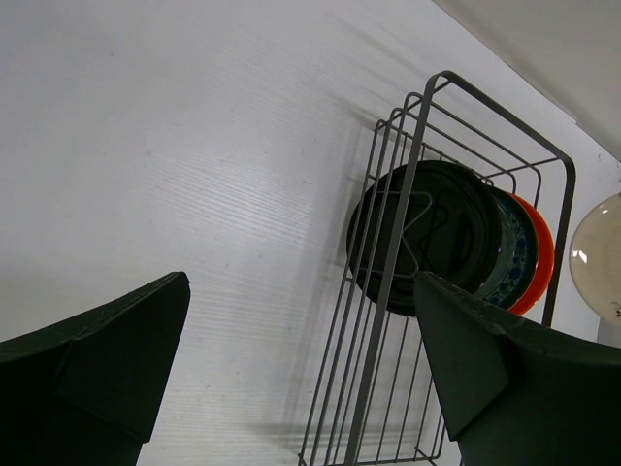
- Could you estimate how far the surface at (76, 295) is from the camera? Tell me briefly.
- Estimated at 284 mm.
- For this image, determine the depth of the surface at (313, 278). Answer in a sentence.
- It's about 391 mm away.
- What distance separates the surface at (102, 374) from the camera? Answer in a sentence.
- The camera is 89 mm from the surface at (102, 374).
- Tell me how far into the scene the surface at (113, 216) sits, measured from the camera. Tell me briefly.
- Depth: 295 mm.
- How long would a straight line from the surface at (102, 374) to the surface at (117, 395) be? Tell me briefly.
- 10 mm or so.
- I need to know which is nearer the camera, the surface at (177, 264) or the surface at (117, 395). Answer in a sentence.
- Pretty sure it's the surface at (117, 395).
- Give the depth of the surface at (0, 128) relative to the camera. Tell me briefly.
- 257 mm or so.
